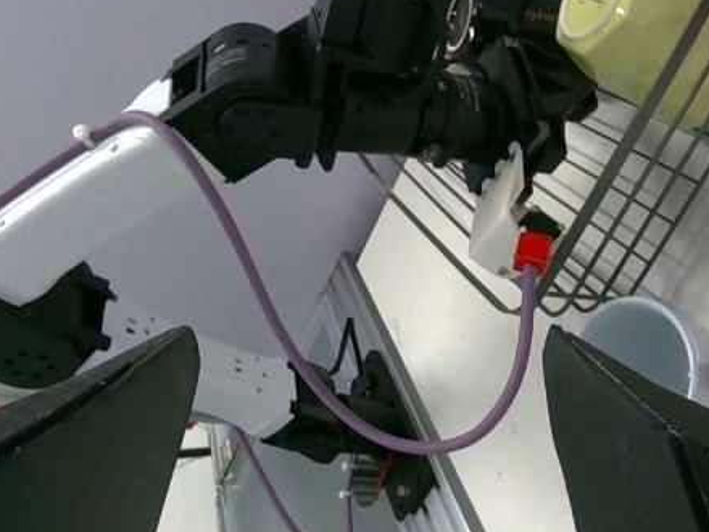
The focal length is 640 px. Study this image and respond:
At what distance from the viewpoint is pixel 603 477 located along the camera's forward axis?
104mm

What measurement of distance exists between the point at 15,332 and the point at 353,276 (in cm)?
48.8

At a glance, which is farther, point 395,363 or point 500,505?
point 395,363

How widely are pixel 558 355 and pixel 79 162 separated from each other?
33.7 centimetres

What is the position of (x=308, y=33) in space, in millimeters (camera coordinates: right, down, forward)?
(-26, -134, 364)

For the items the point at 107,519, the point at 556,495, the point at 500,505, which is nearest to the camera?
the point at 107,519

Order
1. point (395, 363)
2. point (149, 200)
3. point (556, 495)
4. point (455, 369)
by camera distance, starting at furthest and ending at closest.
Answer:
point (395, 363), point (455, 369), point (556, 495), point (149, 200)

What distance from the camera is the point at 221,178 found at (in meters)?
0.389

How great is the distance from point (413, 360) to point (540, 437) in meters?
0.219

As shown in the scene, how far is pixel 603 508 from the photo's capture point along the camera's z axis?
4.10 inches

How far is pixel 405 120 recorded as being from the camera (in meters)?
0.382

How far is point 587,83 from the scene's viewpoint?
1.460ft

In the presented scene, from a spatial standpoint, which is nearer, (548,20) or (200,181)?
(200,181)

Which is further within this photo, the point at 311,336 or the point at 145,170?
the point at 311,336

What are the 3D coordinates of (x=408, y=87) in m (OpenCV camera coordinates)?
(0.032, -0.104, 0.367)

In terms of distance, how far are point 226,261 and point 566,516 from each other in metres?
0.567

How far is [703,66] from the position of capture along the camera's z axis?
0.349 m

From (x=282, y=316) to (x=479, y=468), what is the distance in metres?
0.461

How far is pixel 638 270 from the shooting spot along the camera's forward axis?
45.2 cm

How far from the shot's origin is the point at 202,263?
2.860 feet

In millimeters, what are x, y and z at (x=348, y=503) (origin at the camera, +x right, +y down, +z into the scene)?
(-6, 277, 741)

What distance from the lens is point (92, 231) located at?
40.3 centimetres
